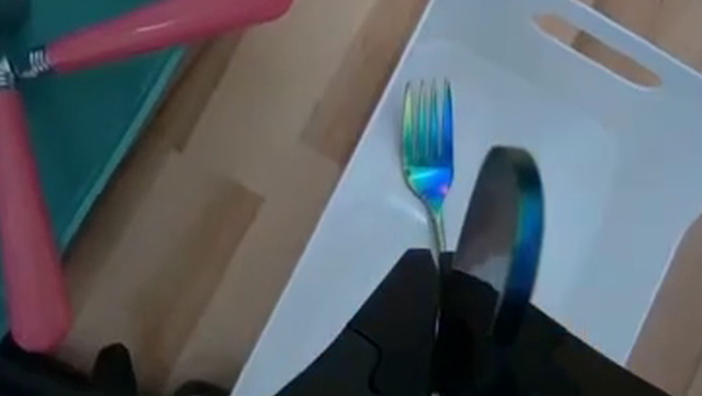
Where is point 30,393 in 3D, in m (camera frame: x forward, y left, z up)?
(0.263, 0.129, -0.079)

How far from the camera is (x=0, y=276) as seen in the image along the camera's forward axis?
26.9 cm

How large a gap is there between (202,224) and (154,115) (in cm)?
5.2

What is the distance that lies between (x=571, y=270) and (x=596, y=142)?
0.064m

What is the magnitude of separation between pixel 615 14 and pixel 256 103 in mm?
181

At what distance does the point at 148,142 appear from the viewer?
10.94 inches

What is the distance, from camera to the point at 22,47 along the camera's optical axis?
10.48 inches

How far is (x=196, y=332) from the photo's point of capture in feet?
0.928

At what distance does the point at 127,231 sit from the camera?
0.278 metres

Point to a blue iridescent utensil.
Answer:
(501, 241)

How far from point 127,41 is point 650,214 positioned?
22.9 cm

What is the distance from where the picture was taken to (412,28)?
0.289 meters

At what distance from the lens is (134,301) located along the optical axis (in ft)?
0.917

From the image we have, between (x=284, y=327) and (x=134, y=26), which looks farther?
(x=284, y=327)

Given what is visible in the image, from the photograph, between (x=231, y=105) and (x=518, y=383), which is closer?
(x=518, y=383)

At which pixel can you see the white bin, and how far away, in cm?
(675,191), 26.3 cm

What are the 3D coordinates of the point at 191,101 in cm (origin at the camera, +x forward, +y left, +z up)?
(27.9, 7.0, 4.2)

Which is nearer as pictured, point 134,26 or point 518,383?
point 518,383

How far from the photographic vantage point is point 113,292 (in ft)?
0.913

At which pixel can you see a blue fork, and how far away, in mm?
(425,154), 286 mm
